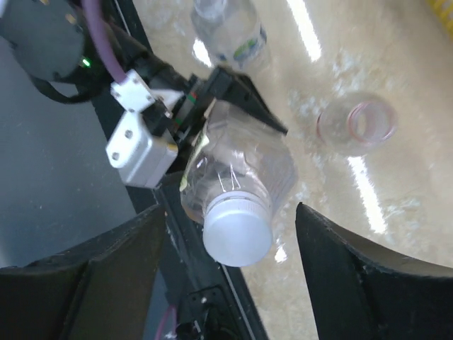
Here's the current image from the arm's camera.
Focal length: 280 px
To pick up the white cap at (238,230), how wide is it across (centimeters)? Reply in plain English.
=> The white cap at (238,230) is roughly 3.7cm across.
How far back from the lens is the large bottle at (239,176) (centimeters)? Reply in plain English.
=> The z-distance from the camera to the large bottle at (239,176) is 18.4cm.
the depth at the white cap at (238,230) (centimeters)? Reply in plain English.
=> Seen from the camera, the white cap at (238,230) lies at a depth of 15.2cm.
